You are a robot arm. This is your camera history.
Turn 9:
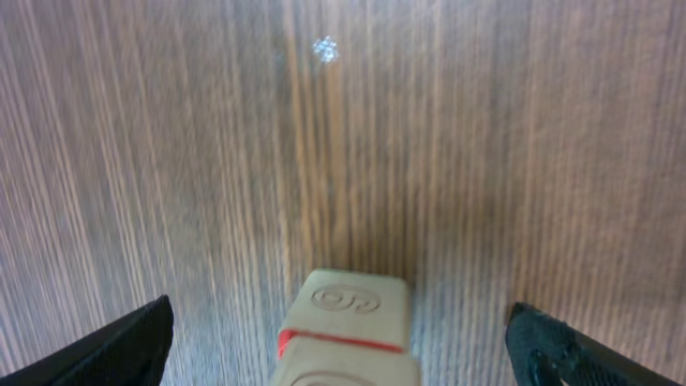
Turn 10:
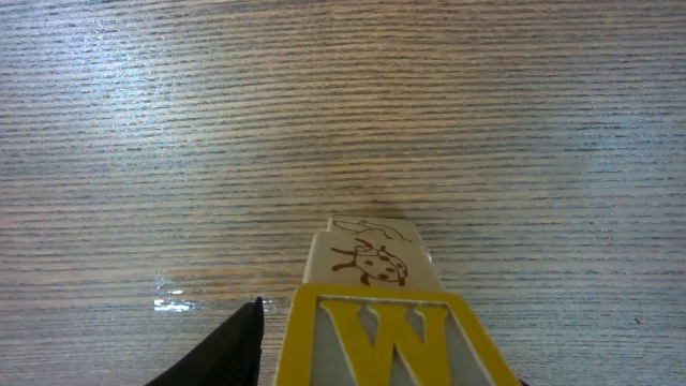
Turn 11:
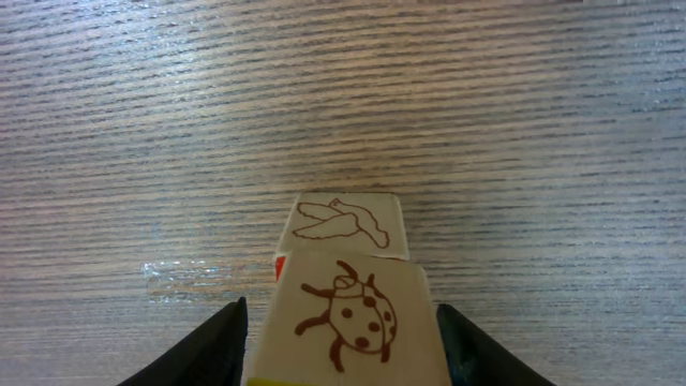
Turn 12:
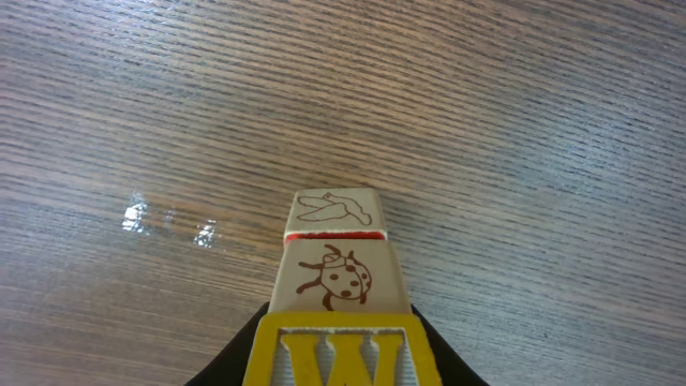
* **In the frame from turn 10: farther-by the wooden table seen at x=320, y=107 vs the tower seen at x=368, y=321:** 4.8 cm
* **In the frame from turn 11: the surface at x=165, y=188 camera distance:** 10.5 cm
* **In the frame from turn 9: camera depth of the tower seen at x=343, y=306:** 9.0 cm
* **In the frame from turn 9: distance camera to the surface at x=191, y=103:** 10.2 cm
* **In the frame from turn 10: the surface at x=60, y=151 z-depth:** 11.9 cm
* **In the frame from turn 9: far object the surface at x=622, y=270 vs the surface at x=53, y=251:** the surface at x=53, y=251
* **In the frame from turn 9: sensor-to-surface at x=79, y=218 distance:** 12.0 cm
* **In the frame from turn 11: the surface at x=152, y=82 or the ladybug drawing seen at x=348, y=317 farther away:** the surface at x=152, y=82
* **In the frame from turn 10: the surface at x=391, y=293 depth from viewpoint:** 7.3 cm
